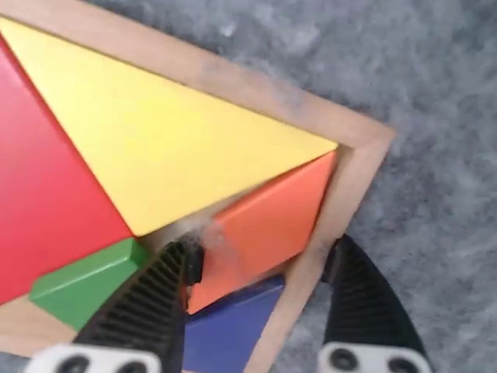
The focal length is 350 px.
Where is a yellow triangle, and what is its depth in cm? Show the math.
Location: (169, 149)
Edges: (119, 210), (168, 80)
Size in pixels = √((168 - 119)² + (210 - 80)²) = 139 px
Real size ≈ 4.4 cm
Distance = focal length · real size / size in pixels = 350 · 4.4 / 139 = 11.1 cm
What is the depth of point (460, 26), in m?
0.100
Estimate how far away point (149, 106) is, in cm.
10.0
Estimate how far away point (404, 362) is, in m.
0.074
